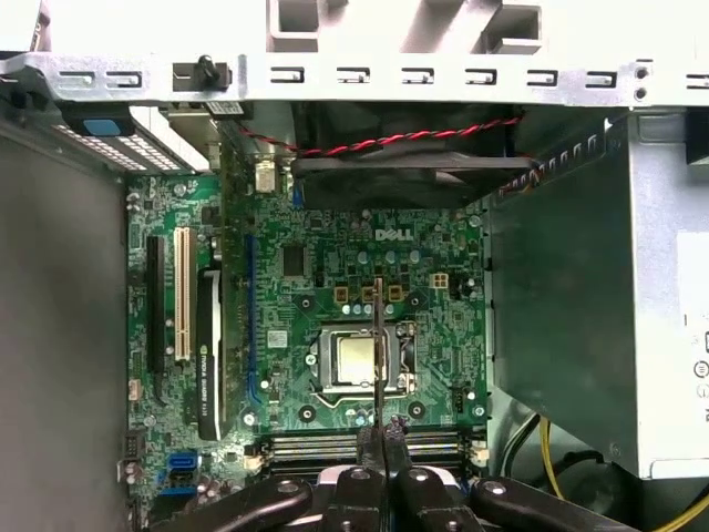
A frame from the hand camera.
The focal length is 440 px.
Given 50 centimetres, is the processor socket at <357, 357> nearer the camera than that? yes
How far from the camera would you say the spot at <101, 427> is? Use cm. about 26 centimetres
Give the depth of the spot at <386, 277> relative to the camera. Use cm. about 30 centimetres
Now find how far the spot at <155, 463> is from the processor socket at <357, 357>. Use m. about 0.15 metres
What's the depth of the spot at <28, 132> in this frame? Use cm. about 20 centimetres
